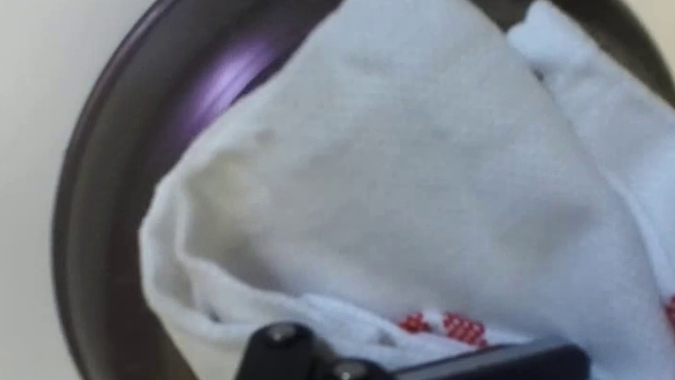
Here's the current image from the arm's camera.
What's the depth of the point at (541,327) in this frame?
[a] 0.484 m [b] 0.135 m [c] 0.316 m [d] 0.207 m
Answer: b
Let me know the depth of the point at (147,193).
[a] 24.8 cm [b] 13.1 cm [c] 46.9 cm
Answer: a
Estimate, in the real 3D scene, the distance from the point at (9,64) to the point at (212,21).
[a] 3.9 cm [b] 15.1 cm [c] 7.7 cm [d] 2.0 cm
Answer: c
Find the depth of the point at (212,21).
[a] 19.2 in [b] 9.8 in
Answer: b
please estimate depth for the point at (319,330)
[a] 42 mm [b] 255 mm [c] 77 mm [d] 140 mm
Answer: d
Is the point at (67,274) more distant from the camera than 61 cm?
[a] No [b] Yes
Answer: a
